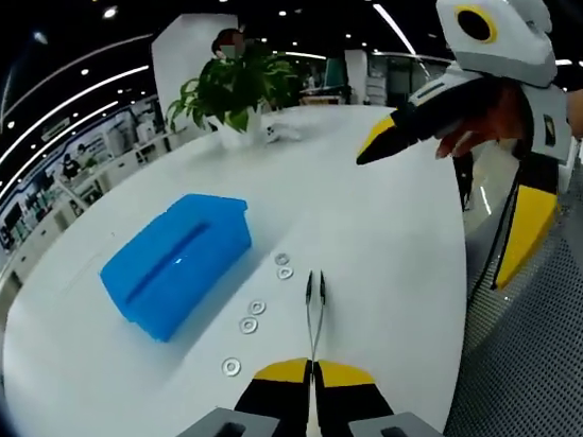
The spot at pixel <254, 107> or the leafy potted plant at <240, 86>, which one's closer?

The leafy potted plant at <240, 86>.

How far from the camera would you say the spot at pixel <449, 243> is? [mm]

214 mm.

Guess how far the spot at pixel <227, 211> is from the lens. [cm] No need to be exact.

26 cm.

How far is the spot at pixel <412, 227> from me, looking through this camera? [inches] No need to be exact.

10 in.

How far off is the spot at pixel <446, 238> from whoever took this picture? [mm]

222 mm.

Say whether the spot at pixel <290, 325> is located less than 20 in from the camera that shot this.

Yep.

